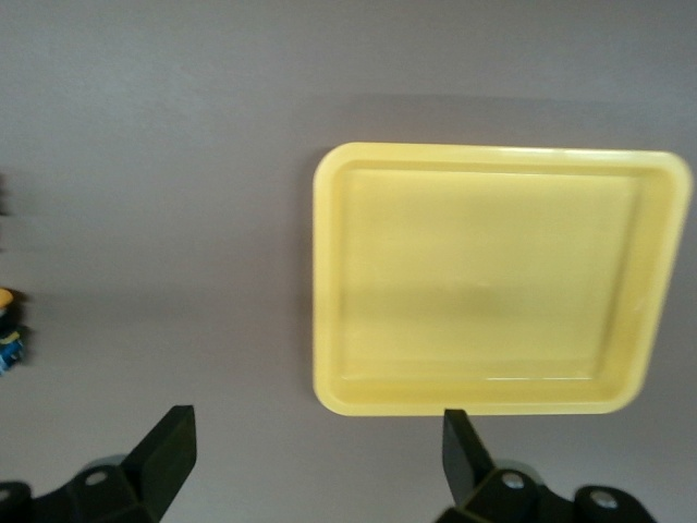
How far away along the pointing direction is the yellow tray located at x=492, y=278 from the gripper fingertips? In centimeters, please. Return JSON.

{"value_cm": 25.9}

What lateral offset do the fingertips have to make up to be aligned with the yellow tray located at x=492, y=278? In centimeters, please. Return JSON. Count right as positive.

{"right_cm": 15.5}

